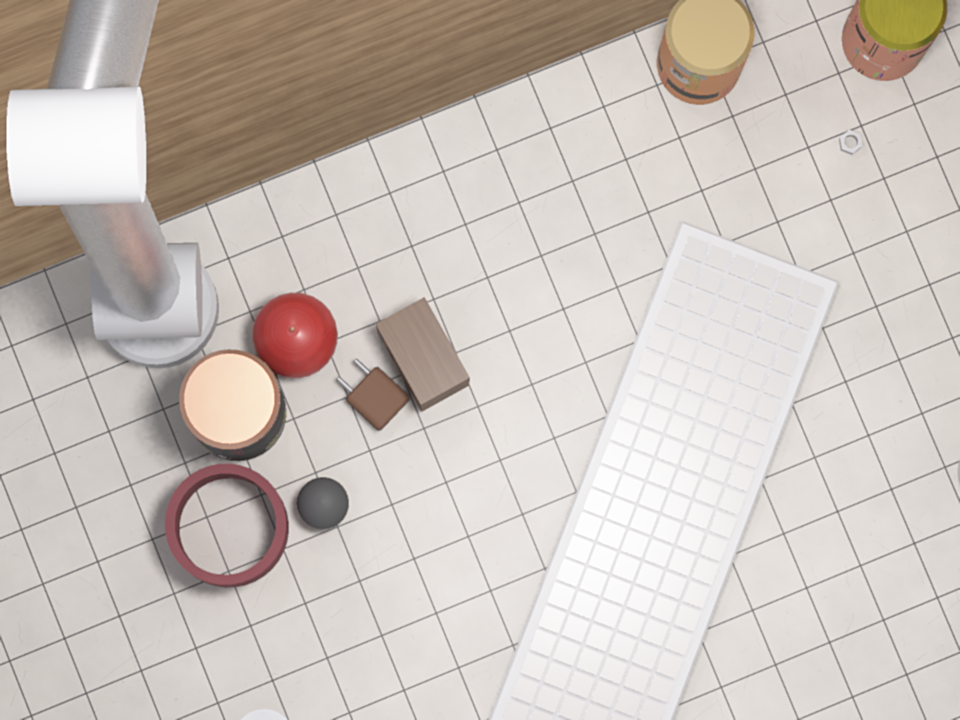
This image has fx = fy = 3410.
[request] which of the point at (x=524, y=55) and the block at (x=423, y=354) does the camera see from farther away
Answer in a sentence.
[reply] For the point at (x=524, y=55) versus the block at (x=423, y=354), the deeper object is the point at (x=524, y=55).
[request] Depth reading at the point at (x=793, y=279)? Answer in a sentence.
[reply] The distance from the camera to the point at (x=793, y=279) is 261 cm.
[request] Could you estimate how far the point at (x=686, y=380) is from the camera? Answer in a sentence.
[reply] From where the picture was taken, the point at (x=686, y=380) is about 260 cm away.
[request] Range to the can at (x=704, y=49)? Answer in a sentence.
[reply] The can at (x=704, y=49) lies at roughly 252 cm from the camera.
